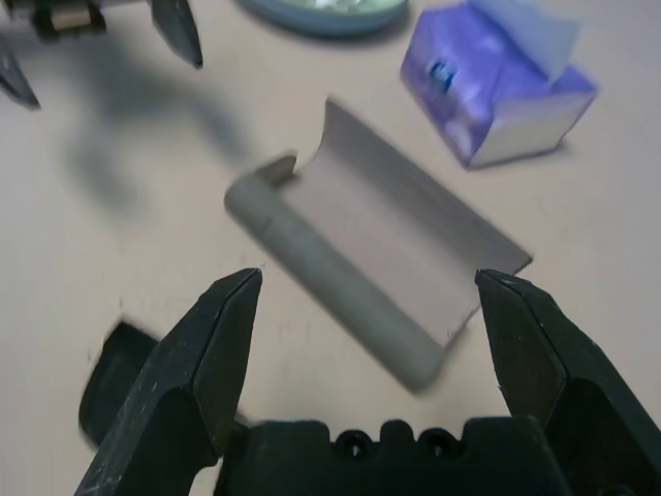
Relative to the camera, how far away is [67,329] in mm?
198

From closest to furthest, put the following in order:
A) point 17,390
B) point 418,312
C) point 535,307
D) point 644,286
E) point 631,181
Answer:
point 535,307 → point 17,390 → point 418,312 → point 644,286 → point 631,181

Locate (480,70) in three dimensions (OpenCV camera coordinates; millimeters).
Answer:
(112, -129, 295)

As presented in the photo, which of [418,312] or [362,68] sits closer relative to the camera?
[418,312]

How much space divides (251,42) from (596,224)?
0.318 meters

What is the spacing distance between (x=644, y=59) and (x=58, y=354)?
0.635 meters

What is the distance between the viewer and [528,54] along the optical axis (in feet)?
0.938

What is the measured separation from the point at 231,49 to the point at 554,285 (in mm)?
310

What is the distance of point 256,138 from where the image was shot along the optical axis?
0.290 metres

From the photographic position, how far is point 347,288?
213mm

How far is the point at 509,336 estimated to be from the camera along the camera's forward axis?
102mm

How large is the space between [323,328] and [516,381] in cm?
13.6

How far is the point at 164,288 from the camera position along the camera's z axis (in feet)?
0.719

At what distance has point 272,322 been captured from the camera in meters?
0.221

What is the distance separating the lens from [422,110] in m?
0.343

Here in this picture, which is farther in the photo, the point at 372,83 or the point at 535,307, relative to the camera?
the point at 372,83

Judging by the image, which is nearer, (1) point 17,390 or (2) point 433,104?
(1) point 17,390

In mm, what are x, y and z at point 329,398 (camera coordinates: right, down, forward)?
(1, 77, 205)

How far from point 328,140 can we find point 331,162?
16 mm

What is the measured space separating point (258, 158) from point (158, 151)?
0.216ft

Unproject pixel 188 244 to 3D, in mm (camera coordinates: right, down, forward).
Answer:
(-81, -1, 236)

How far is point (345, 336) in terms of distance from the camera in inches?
8.84

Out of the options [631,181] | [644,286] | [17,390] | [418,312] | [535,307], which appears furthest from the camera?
[631,181]
